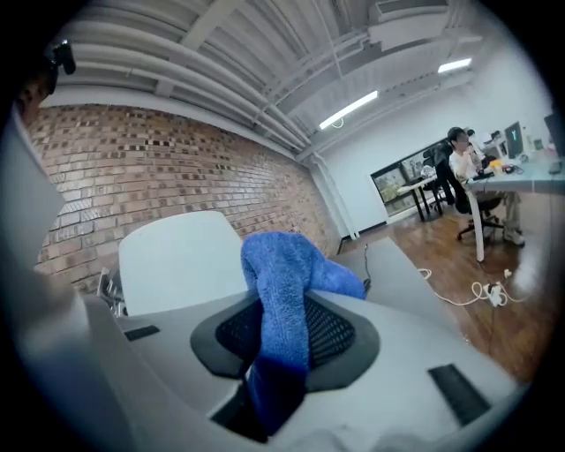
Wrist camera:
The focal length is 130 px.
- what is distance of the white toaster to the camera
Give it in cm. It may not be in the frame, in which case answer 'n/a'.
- n/a
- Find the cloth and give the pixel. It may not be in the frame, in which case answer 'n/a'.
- [287, 290]
